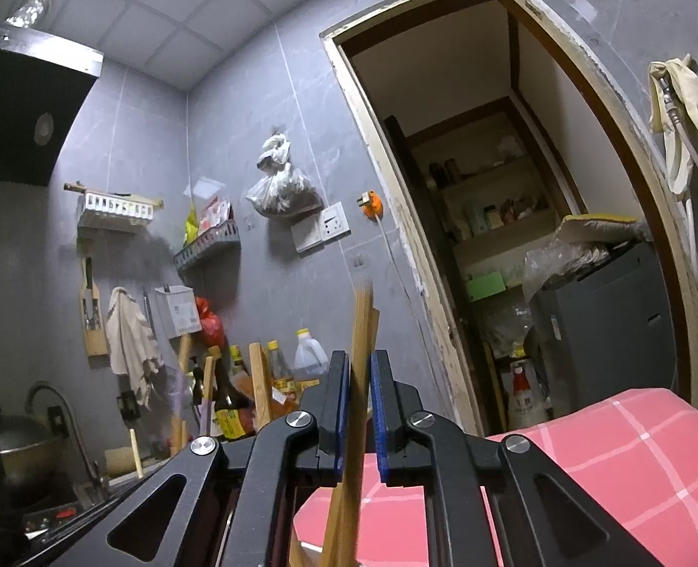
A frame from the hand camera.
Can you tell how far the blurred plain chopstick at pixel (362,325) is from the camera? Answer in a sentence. Looking through the camera, the blurred plain chopstick at pixel (362,325) is about 12.4 centimeters away.
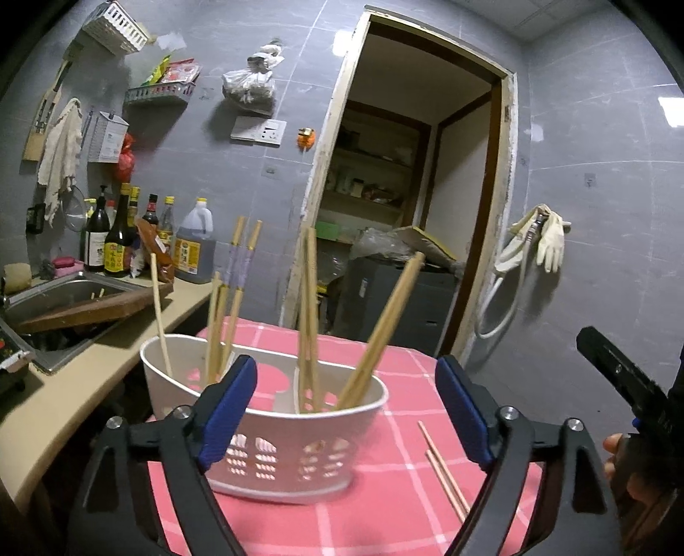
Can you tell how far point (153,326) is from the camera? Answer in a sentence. Looking through the camera, point (153,326) is about 39.7 centimeters away.
